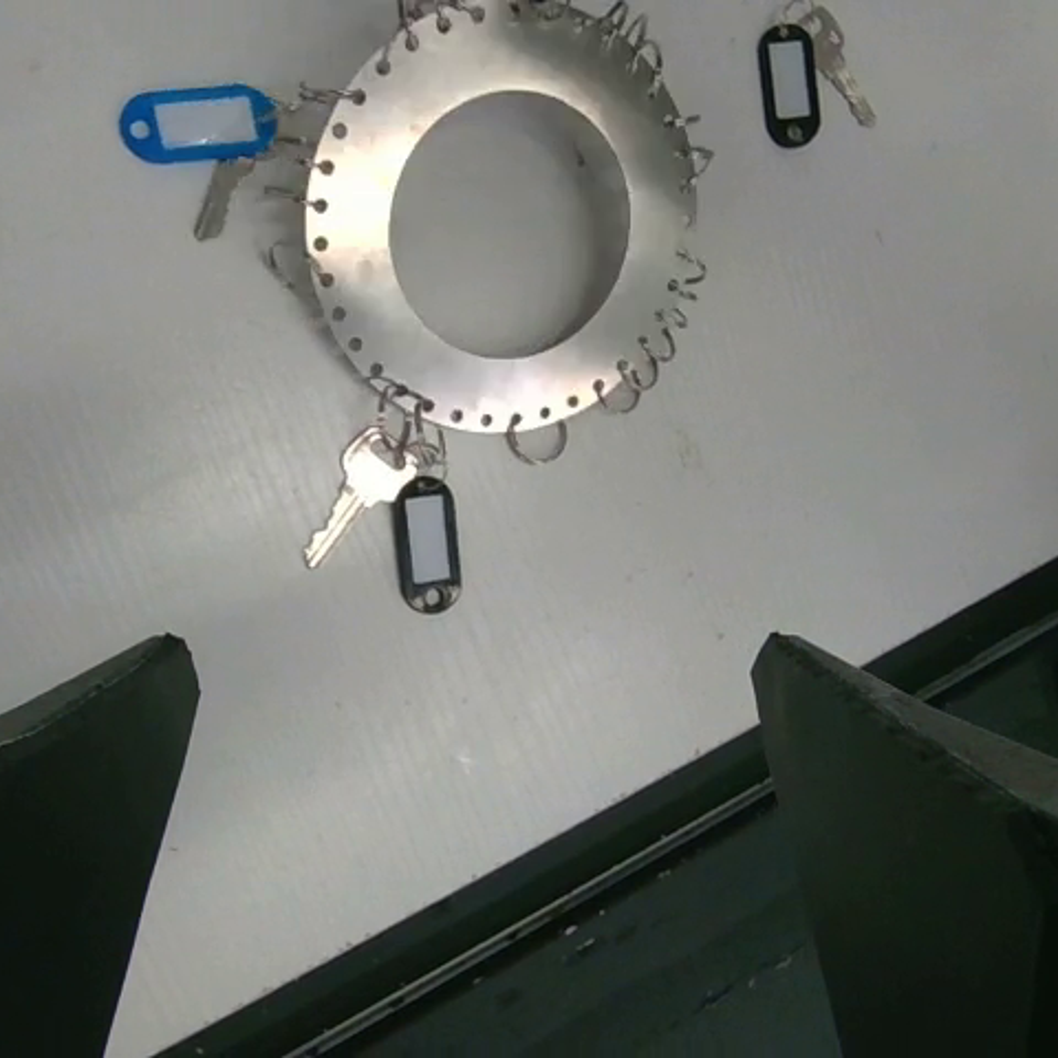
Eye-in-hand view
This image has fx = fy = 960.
Q: Robot gripper fingers open to 0.009 m: is the blue tag at x=186, y=122 too wide to fit between them?
[A] Yes
[B] No
A: [A] Yes
Q: The black key tag at x=419, y=508 is the target. Which way does the blue tag at x=186, y=122 have to move in the image to reach it, right or left?
[A] right
[B] left
A: [A] right
Q: As the frame is displayed, does the blue tag at x=186, y=122 sit down or up from the black key tag at x=419, y=508?
[A] up
[B] down
A: [A] up
